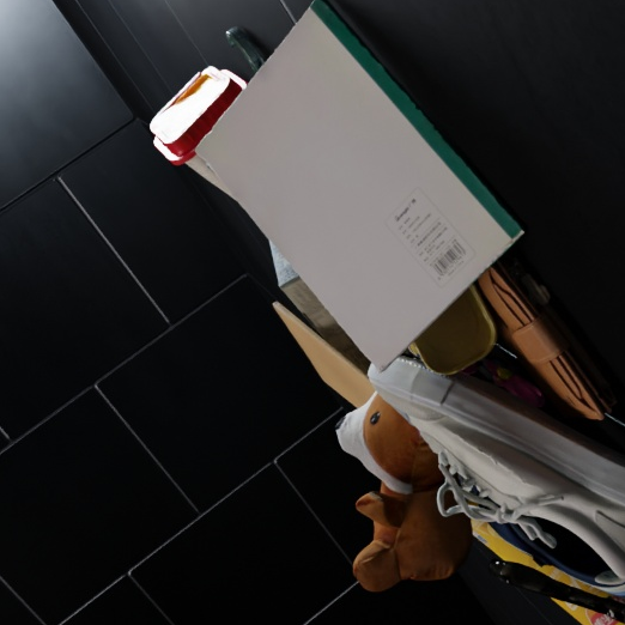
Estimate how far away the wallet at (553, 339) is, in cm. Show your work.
Edges: (492, 265), (596, 420)
Actual size ≈ 13.0 cm
Apparent size = √((596 − 492)² + (420 − 265)²) = 187 px
Focal length ≈ 1100 px
Distance from the camera = focal length × actual size / apparent size = 1100 × 13.0 / 187 = 76.5 cm
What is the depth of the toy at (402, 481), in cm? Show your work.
Edges: (373, 393), (395, 585)
Actual size ≈ 16.2 cm
Apparent size = √((395 − 373)² + (585 − 393)²) = 193 px
Distance from the camera = focal length × actual size / apparent size = 1100 × 16.2 / 193 = 92.3 cm
